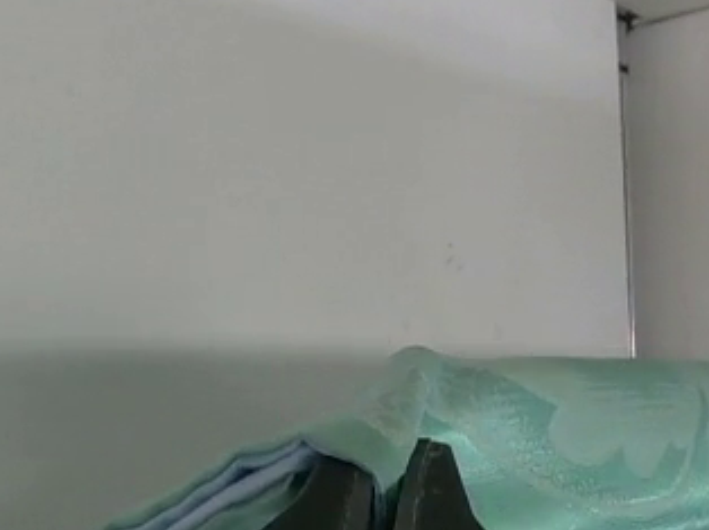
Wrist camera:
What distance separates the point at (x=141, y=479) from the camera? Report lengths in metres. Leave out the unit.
0.54
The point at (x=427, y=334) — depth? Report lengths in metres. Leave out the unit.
0.73
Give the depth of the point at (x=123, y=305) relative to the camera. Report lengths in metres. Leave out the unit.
0.54
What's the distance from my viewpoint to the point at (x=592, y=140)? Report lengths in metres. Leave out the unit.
0.93
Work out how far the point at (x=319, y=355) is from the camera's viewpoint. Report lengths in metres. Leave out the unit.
0.64
